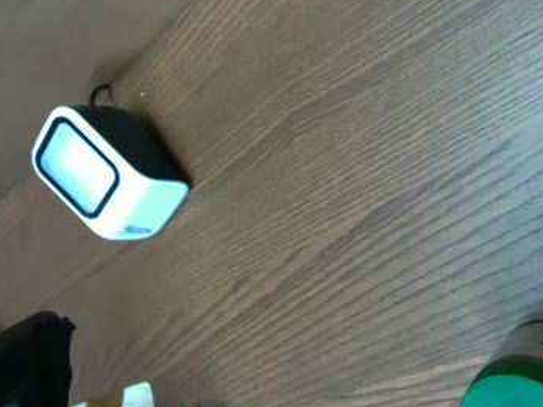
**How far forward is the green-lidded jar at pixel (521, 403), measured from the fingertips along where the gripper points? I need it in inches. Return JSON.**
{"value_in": 4.0}

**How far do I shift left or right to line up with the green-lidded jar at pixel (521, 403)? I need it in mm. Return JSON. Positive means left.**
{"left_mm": -90}

